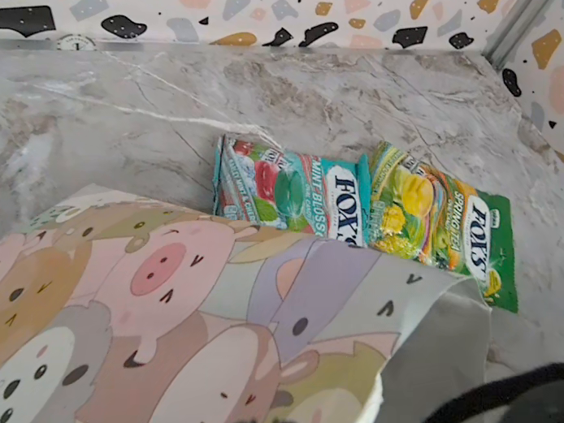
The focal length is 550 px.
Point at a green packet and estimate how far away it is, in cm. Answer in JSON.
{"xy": [437, 222], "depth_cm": 52.1}
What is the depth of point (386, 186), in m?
0.532
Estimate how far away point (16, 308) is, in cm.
26.0
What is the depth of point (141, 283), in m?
0.240
